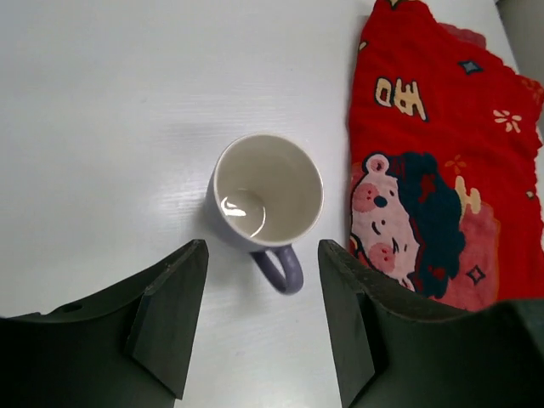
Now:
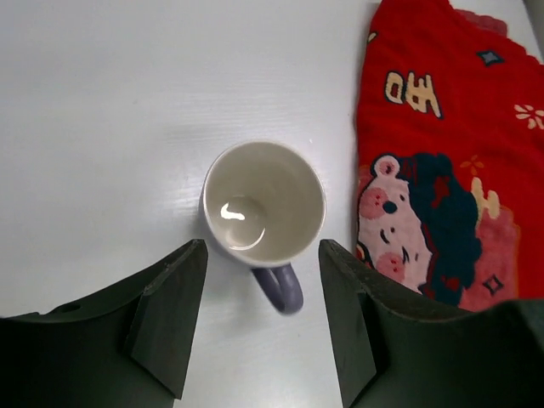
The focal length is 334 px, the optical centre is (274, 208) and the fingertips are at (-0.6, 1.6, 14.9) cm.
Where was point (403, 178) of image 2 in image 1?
[392, 174]
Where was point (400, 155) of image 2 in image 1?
[390, 153]
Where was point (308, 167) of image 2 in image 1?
[308, 159]
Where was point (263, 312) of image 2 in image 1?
[262, 298]
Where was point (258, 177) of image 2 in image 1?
[262, 169]
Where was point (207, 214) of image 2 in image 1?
[217, 199]
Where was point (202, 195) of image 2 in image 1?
[212, 182]
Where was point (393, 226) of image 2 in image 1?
[384, 219]
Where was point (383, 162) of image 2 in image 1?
[374, 160]
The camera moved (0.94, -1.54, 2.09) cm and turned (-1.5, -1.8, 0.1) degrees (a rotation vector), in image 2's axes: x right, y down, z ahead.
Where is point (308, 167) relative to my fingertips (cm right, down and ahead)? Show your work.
Match in image 1: (308, 159)
Lens distortion: small
Corrected for the turn = (308, 159) rotated by (1.5, 1.8, -0.1) degrees = (319, 150)
Shift in y = 150 - 167 = -17 px
Pixels from centre = 150 - 208 = -58 px
Depth = (focal length × move down - pixels from centre × move ahead) / shift = (334 × (-1.54) - (-58) × 2.09) / (-17) = (-514.36 - (-121.22)) / (-17) = -393.14 / (-17) = 23.1 cm
Right of the camera = (x - centre x) × depth / focal length = (308 - 274) × 23.1 / 334 = 2.4 cm
Down from the camera = (y - centre y) × depth / focal length = (167 - 208) × 23.1 / 334 = -2.8 cm
From the fingertips = (right, down, depth) - fingertips = (2.4, -2.8, 23.1) - (-0.6, 1.6, 14.9) = (3.0, -4.4, 8.2) cm
Between the fingers? no
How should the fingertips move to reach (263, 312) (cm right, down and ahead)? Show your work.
Match in image 1: (262, 298)
Lens distortion: small
Corrected for the turn = (262, 298) rotated by (1.5, 1.8, -0.1) degrees = (273, 289)
Shift in y = 289 - 312 = -23 px
Pixels from centre = 289 - 208 = 81 px
Depth = (focal length × move down - pixels from centre × move ahead) / shift = (334 × (-1.54) - 81 × 2.09) / (-23) = (-514.36 - 169.29) / (-23) = -683.65 / (-23) = 29.7 cm
Right of the camera = (x - centre x) × depth / focal length = (263 - 274) × 29.7 / 334 = -1.0 cm
Down from the camera = (y - centre y) × depth / focal length = (312 - 208) × 29.7 / 334 = 9.2 cm
From the fingertips = (right, down, depth) - fingertips = (-1.0, 9.2, 29.7) - (-0.6, 1.6, 14.9) = (-0.4, 7.6, 14.8) cm
Between the fingers? no
